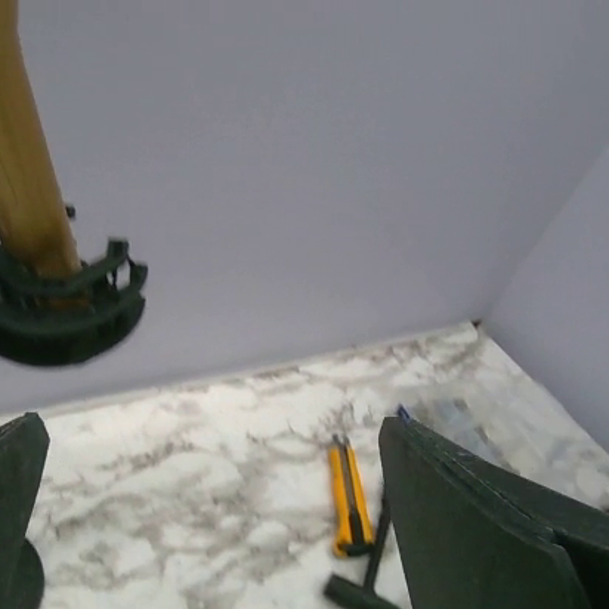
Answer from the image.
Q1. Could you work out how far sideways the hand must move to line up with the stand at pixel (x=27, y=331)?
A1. Left 9.0 centimetres

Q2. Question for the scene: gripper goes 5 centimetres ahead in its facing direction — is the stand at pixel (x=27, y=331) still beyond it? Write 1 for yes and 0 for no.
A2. 1

